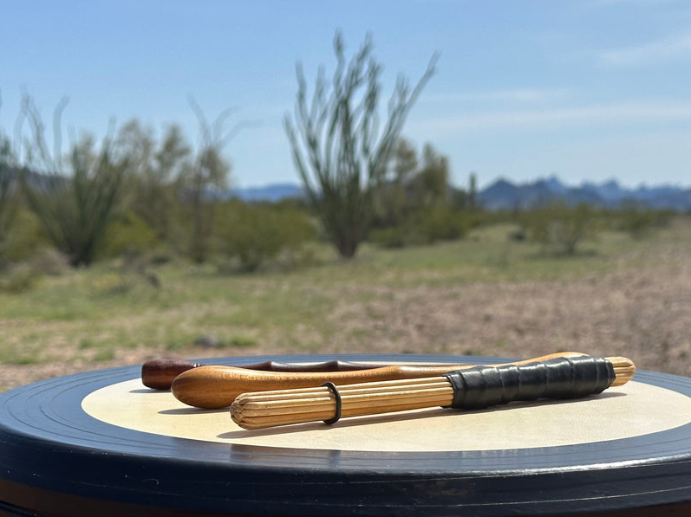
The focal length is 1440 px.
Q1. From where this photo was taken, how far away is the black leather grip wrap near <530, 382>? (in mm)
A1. 793

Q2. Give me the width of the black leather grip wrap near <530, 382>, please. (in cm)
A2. 2.0

